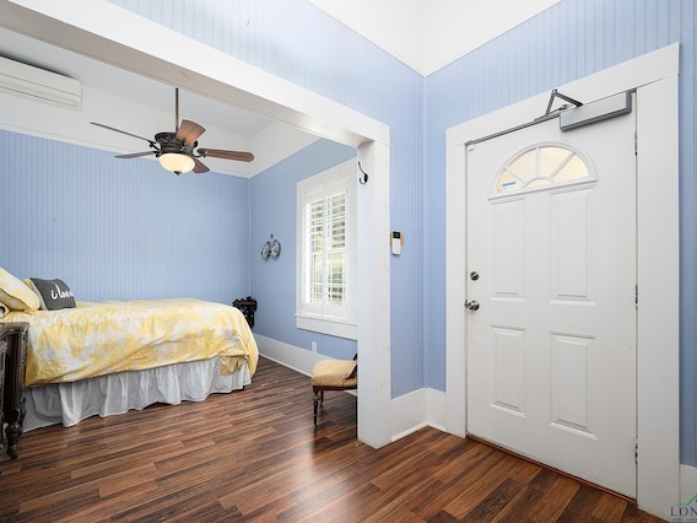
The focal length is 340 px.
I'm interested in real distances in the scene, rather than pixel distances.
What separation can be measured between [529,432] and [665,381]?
0.81 metres

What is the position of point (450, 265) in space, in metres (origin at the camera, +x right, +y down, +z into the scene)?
(0.77, 0.03, 2.52)

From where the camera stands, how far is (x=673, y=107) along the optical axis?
1606mm

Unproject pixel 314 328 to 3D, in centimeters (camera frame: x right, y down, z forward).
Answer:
(-40, 81, 409)

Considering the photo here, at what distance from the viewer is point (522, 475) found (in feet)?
6.45

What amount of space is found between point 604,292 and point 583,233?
347 millimetres

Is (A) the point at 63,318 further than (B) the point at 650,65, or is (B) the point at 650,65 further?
(A) the point at 63,318

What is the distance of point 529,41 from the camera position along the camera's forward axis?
2.15 metres

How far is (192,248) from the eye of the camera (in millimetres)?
5247

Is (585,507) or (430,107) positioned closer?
(585,507)

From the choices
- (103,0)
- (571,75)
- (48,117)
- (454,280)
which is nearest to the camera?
(103,0)

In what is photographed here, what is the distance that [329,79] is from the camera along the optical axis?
219 centimetres

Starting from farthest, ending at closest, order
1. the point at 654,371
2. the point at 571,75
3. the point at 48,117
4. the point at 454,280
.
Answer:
1. the point at 48,117
2. the point at 454,280
3. the point at 571,75
4. the point at 654,371

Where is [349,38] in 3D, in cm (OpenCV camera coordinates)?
(1, -151, 231)

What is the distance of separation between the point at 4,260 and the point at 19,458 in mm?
2733

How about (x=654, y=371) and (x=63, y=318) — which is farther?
(x=63, y=318)

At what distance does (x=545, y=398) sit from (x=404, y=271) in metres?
1.21

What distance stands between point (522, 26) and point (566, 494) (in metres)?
2.81

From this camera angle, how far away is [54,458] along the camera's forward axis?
7.35 ft

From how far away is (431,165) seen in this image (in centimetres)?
271

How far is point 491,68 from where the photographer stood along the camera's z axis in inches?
92.2

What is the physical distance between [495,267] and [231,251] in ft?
14.5

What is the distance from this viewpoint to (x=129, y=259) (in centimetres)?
471
